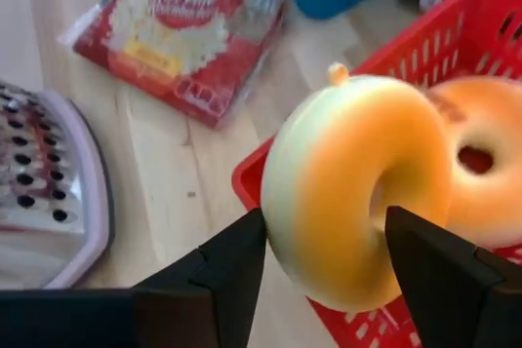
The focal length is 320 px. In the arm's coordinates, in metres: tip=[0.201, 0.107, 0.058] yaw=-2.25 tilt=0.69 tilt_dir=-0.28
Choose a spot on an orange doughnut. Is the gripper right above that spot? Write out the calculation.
Orange doughnut: at (504, 173)
Where the gripper would land: (333, 223)
Gap right in the image ≈ 0.066 m
Gap up in the image ≈ 0.024 m
Image right, in the arm's axes = (cos(yaw), sin(yaw)) = (cos(-2.25), sin(-2.25)) = (-0.628, -0.778)
Image up, in the arm's axes = (-sin(yaw), cos(yaw)) = (0.778, -0.628)
Move = gap right × image right + gap up × image up = 0.066 × (-0.628, -0.778) + 0.024 × (0.778, -0.628) = (-0.023, -0.066) m
New position = tip + move = (0.201, 0.107) + (-0.023, -0.066) = (0.178, 0.041) m
Length of the move = √((-0.023)² + (-0.066)²) = 0.070 m
Lined up (within 0.02 m)? 0.070 ≥ 0.02, so no
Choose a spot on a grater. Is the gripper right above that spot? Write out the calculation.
Grater: at (41, 182)
Where the gripper would land: (333, 223)
Gap right in the image ≈ -0.167 m
Gap up in the image ≈ 0.027 m
Image right, in the arm's axes = (cos(yaw), sin(yaw)) = (cos(-2.25), sin(-2.25)) = (-0.628, -0.778)
Image up, in the arm's axes = (-sin(yaw), cos(yaw)) = (0.778, -0.628)
Move = gap right × image right + gap up × image up = -0.167 × (-0.628, -0.778) + 0.027 × (0.778, -0.628) = (0.126, 0.113) m
New position = tip + move = (0.201, 0.107) + (0.126, 0.113) = (0.327, 0.220) m
Length of the move = √(0.126² + 0.113²) = 0.169 m
Lined up (within 0.02 m)? 0.169 ≥ 0.02, so no
